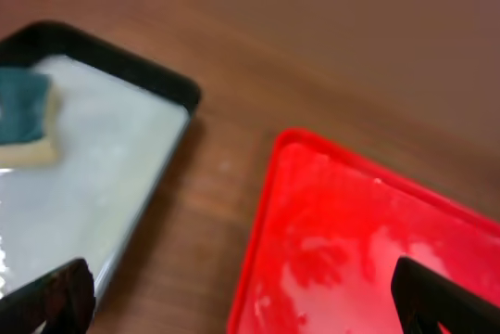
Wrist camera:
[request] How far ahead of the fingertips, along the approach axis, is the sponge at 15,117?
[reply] 16.5 cm from the fingertips.
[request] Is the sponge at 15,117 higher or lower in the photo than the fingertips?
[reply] In the photo, the sponge at 15,117 appears higher than the fingertips.
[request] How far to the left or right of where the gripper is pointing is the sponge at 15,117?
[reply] Close to 18.5 cm left.
